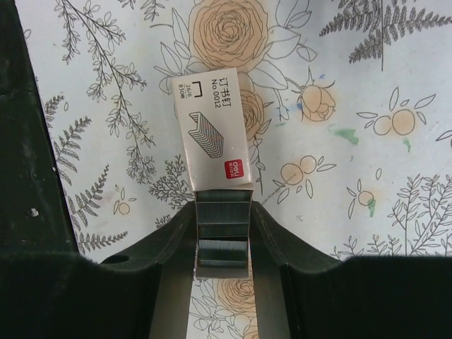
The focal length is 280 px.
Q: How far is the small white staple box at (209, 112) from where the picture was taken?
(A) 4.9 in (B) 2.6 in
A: (A) 4.9 in
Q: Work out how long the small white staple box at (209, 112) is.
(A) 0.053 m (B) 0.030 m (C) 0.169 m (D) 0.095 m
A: (A) 0.053 m
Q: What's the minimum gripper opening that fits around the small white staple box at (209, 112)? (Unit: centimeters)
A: 2.9 cm
